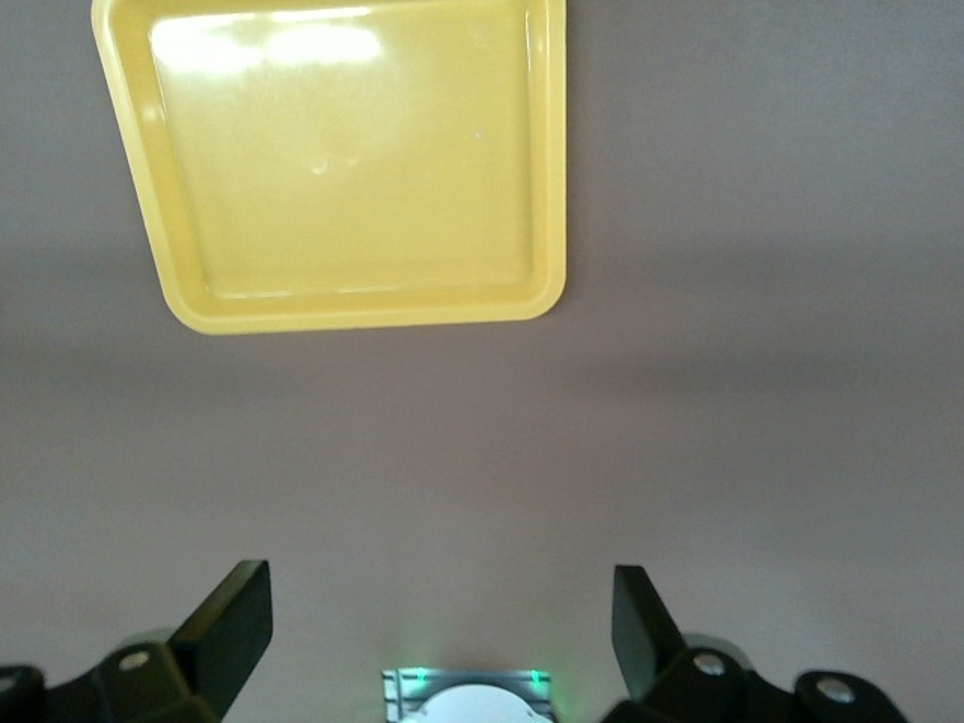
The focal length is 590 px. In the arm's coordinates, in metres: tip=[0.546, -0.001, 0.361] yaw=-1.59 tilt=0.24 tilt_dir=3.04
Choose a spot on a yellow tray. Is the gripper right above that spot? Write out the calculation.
Yellow tray: at (552, 181)
Going straight down, the gripper lands at: (476, 285)
Error right in the picture ~ 0.060 m
Error up in the picture ~ 0.088 m
Picture right, in the arm's axes = (cos(yaw), sin(yaw)) = (cos(-1.59), sin(-1.59)) = (-0.019, -1.000)
Picture up, in the arm's axes = (-sin(yaw), cos(yaw)) = (1.000, -0.019)
Move = error right * picture right + error up * picture up = 0.060 * (-0.019, -1.000) + 0.088 * (1.000, -0.019) = (0.087, -0.062) m
New position = tip + move = (0.546, -0.001) + (0.087, -0.062) = (0.633, -0.063) m
Length of the move = sqrt(0.087**2 + (-0.062)**2) = 0.107 m
Lined up (within 0.02 m)? 0.107 >= 0.02, so no
